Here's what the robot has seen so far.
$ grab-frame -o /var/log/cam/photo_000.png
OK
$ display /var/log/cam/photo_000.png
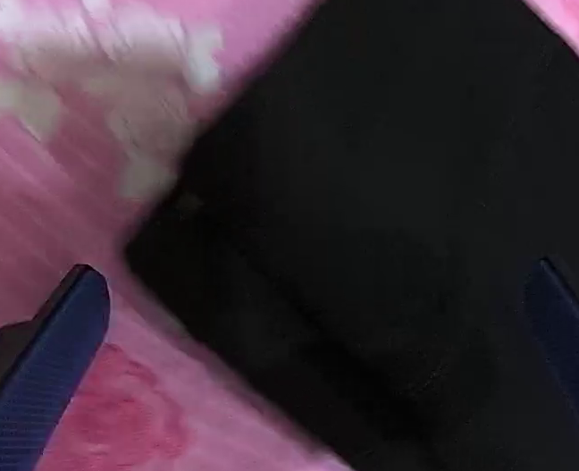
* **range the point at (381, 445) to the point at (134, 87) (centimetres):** 11.6
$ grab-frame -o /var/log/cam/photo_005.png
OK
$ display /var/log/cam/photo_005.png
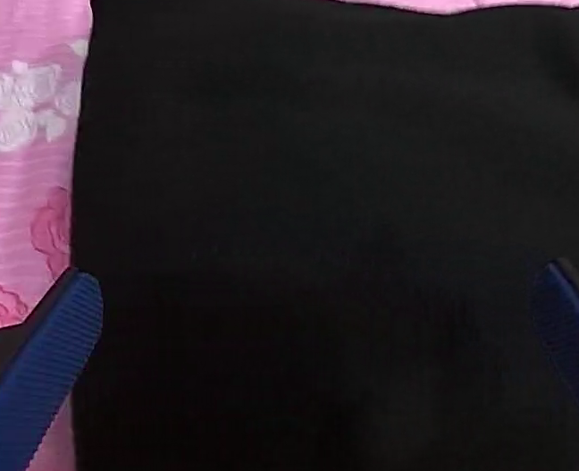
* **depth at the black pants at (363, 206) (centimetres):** 17.8
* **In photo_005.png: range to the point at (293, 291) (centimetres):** 16.5
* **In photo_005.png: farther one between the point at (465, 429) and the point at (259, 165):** point at (259, 165)
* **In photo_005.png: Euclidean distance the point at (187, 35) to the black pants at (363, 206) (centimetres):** 10.1
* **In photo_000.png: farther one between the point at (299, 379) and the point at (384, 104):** point at (384, 104)
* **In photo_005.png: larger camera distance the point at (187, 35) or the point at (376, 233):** point at (187, 35)
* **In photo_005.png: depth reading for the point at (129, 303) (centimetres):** 16.0
